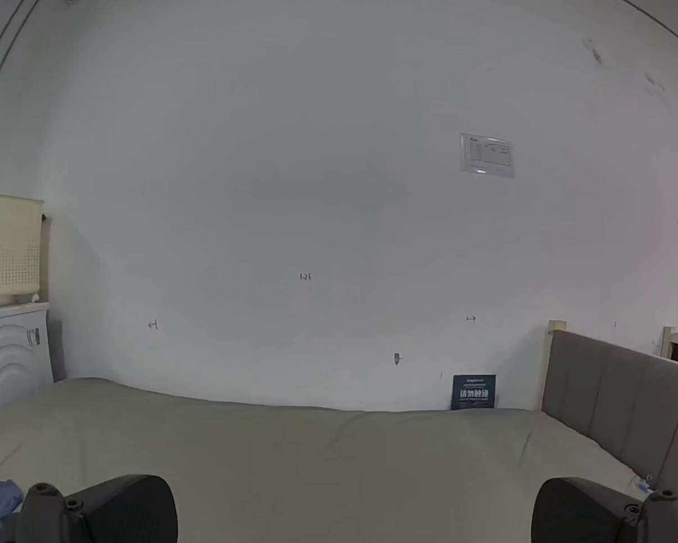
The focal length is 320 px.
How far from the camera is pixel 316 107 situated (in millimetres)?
1153

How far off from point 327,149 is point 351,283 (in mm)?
505

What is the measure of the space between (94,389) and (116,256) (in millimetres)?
565

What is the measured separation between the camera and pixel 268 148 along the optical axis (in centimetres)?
115.5

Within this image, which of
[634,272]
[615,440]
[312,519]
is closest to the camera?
[312,519]

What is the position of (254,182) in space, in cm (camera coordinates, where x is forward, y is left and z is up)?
(115.3, 31.4, 33.7)

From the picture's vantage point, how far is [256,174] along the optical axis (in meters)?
1.154

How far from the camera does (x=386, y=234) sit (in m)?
1.129

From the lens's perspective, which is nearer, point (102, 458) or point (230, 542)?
point (230, 542)

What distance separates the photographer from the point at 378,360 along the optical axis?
1.112 metres

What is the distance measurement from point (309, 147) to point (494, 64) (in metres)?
0.898

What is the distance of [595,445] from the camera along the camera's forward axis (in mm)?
583

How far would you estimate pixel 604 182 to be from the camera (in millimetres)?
1088

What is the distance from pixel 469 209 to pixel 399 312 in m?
0.466

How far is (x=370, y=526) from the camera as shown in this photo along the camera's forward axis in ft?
1.462

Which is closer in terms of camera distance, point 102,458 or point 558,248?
point 102,458

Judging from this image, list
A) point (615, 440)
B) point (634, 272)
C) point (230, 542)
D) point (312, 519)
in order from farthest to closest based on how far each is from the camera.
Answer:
point (634, 272)
point (615, 440)
point (312, 519)
point (230, 542)

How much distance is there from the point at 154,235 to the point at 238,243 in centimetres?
38.0

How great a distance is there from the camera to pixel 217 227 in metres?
1.155

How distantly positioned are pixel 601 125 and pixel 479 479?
1.610 m

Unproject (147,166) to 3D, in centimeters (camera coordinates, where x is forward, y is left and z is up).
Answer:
(118.0, 80.9, 47.3)

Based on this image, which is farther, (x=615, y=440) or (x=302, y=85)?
(x=302, y=85)

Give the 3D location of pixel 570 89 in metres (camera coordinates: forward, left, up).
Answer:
(1.108, -1.054, 0.923)
